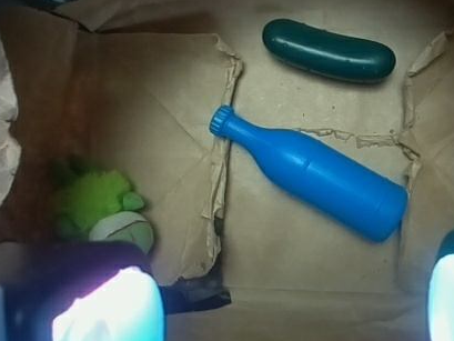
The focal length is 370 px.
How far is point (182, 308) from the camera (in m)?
0.204
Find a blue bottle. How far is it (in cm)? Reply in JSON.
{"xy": [314, 177], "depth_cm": 18.3}
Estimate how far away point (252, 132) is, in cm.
19.1
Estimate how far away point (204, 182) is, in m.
0.209
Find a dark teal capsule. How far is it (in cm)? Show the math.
Location: (328, 51)
Edges: (262, 36), (392, 70)
Apparent size = √((392 - 262)² + (70 - 36)²) = 134 px
Actual size ≈ 7.1 cm
Depth = focal length × actual size / apparent size = 370 × 7.1 / 134 = 19.6 cm
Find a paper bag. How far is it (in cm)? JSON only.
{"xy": [36, 120], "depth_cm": 18.9}
